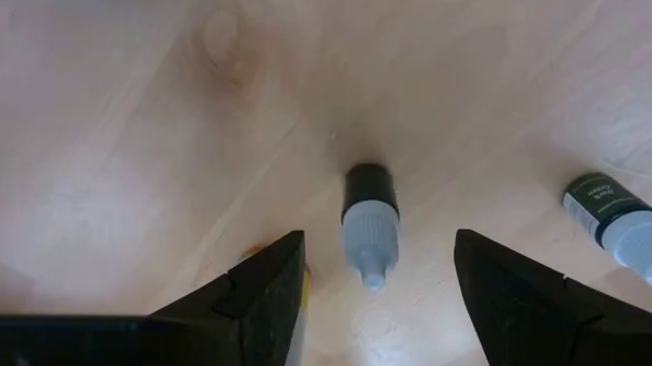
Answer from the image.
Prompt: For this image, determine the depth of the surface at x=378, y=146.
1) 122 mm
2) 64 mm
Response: 1

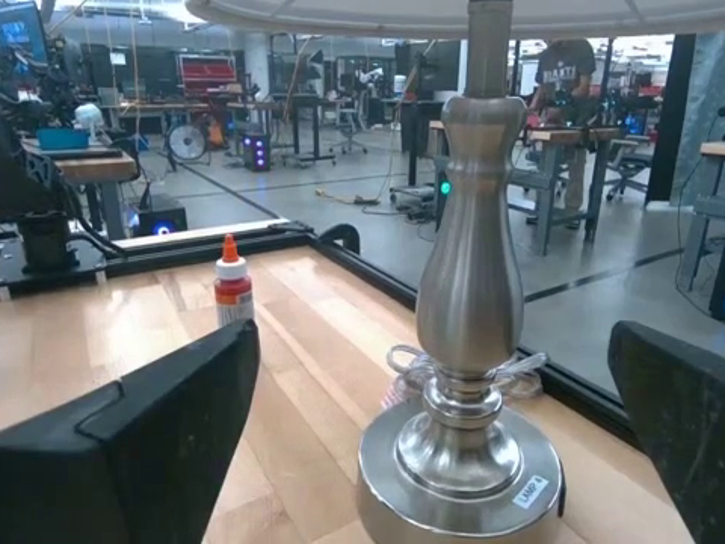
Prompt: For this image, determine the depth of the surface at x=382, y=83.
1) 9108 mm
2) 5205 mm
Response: 2

